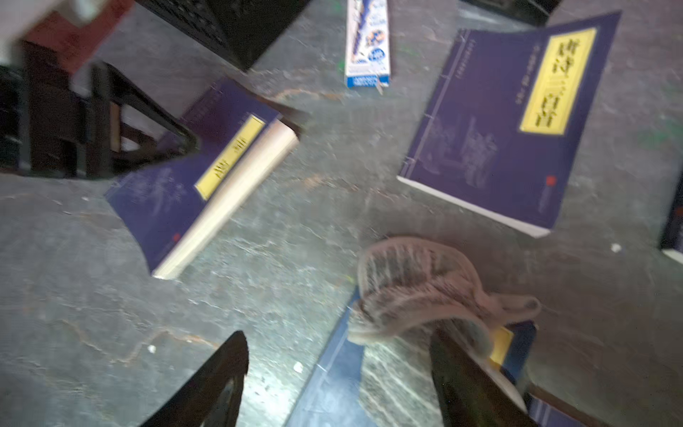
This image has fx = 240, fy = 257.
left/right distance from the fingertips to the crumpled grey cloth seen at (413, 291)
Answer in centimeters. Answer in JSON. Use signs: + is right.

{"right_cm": 5.3}

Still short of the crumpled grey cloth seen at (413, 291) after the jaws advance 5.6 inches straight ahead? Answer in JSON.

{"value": false}

